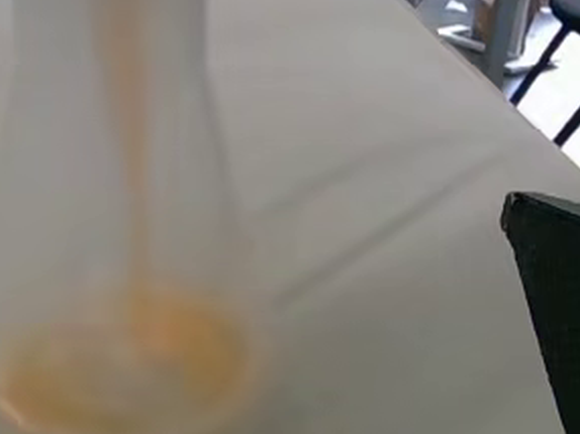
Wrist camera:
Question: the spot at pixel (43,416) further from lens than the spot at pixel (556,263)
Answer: Yes.

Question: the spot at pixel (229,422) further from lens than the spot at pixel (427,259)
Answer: No.

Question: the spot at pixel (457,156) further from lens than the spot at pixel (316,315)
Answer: Yes.

